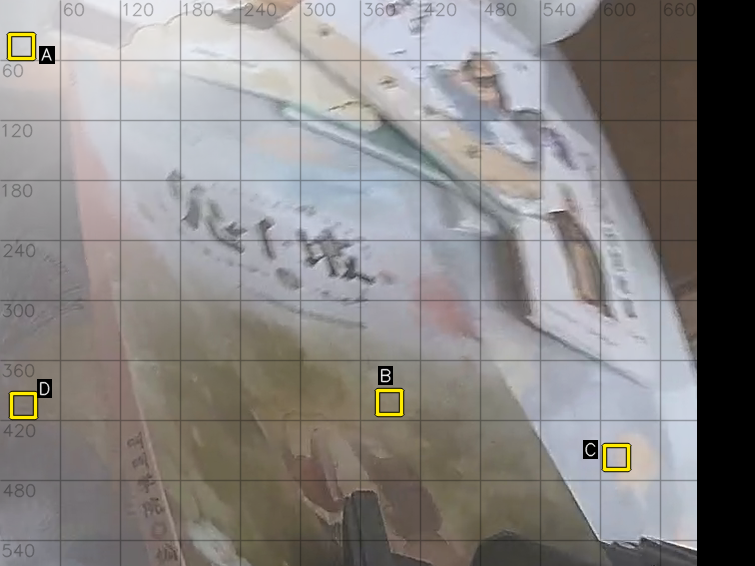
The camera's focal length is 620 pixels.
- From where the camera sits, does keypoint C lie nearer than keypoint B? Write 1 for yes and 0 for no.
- 0
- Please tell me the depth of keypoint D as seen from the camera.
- 16.4 cm.
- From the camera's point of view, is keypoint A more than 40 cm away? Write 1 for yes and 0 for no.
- 0
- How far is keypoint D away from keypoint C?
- 32.8 cm.
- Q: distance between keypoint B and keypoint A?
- 20.3 cm.
